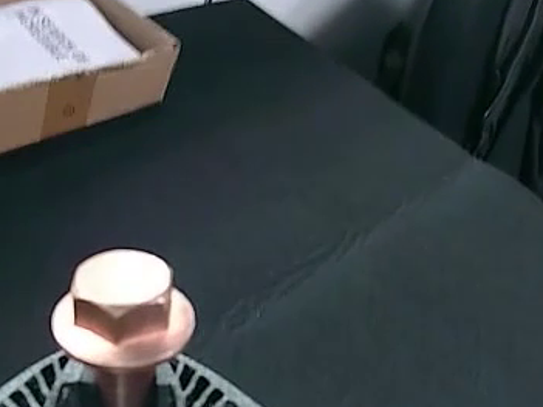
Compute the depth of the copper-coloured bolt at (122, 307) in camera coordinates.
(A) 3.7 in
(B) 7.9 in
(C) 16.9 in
A

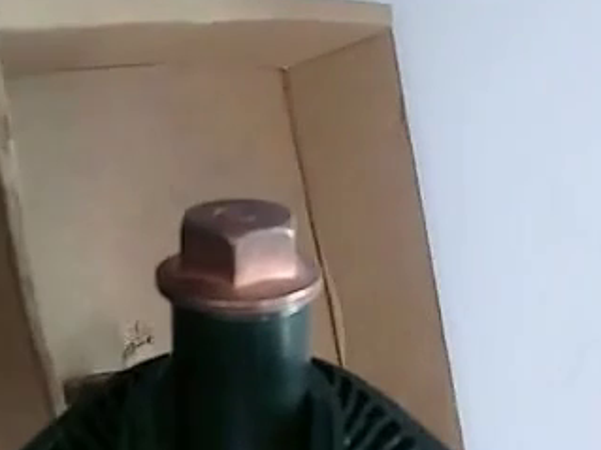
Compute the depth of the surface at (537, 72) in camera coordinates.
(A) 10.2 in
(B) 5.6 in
A

